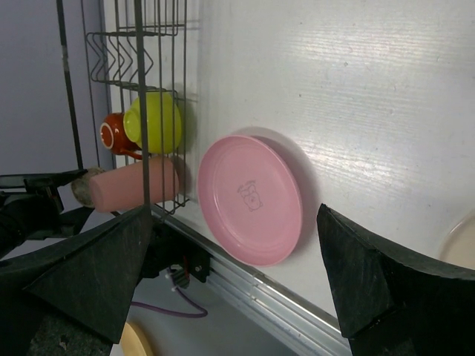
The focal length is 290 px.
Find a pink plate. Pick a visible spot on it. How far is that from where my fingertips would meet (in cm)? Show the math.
Where the fingertips would meet: at (232, 212), depth ≈ 14.9 cm
Pink plate: at (249, 199), depth ≈ 44.5 cm
Forward = object depth - fingertip depth = 44.5 - 14.9 = 29.6 cm
Right of the fingertips ≈ 1.5 cm
Down from the fingertips ≈ 1.7 cm
Straight-line distance = √(forward² + right² + down²) = √(29.6² + 1.5² + 1.7²) = 29.7 cm
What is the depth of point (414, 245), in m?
0.307
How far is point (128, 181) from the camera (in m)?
0.469
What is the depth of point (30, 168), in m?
0.628
